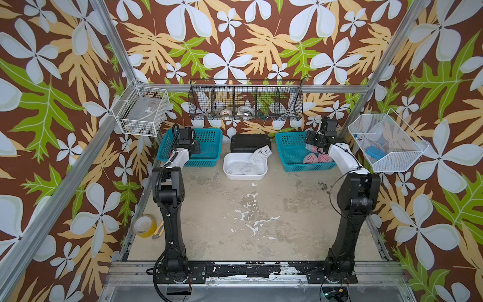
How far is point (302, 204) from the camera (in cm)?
95.7
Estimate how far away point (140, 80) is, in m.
0.938
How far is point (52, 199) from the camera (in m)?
0.515
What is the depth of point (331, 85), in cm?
94.9
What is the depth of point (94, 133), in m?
0.686
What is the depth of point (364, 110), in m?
1.020
